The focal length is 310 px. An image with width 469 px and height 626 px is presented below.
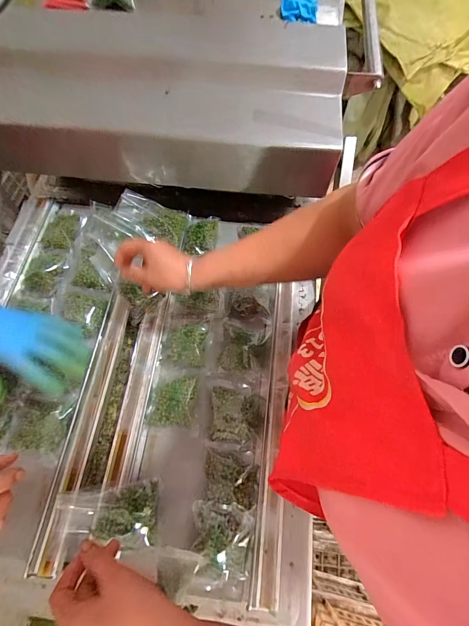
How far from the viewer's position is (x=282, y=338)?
510 millimetres

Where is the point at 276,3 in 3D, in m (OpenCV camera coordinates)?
(0.088, -0.651, 0.647)

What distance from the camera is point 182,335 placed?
1.660 ft

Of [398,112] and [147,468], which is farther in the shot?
[398,112]

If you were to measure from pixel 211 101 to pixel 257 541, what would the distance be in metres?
0.659

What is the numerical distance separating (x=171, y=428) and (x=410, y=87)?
1593 millimetres

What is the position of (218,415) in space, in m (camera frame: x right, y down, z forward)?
(-0.024, 0.152, 0.455)

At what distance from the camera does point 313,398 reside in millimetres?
253

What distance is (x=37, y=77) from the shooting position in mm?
535

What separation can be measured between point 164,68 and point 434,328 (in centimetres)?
58.5

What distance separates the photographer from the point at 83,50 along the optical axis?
51.8cm

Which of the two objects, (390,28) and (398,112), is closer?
(390,28)

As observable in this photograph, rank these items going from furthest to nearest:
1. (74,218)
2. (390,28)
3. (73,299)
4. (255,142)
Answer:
1. (390,28)
2. (74,218)
3. (73,299)
4. (255,142)

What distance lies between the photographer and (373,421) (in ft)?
0.633

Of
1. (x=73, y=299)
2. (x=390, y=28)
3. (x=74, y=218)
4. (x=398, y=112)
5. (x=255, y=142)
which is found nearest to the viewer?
(x=255, y=142)

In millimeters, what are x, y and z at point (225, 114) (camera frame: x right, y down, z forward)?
(-14, -320, 497)

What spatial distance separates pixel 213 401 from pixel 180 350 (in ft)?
0.318

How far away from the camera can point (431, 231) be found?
0.179 meters

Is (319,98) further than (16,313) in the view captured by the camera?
Yes

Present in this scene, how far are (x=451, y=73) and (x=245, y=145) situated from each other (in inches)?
54.74

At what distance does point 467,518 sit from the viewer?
0.139 meters

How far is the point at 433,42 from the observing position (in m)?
1.201

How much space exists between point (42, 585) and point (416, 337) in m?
0.561
